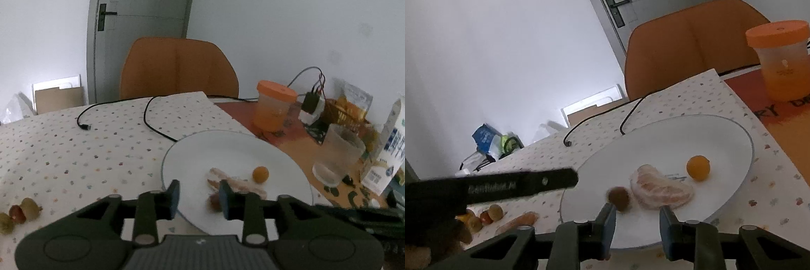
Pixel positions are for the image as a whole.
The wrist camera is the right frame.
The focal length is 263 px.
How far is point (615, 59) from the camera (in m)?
1.681
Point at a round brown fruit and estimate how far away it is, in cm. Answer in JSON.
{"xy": [620, 197], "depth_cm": 26.6}
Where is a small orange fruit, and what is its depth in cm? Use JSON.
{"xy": [698, 166], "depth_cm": 25.4}
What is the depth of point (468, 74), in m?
1.712
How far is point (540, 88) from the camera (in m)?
1.782
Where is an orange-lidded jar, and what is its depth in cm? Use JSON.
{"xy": [783, 63], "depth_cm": 30.7}
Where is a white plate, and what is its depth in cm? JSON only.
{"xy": [741, 140], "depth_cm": 24.0}
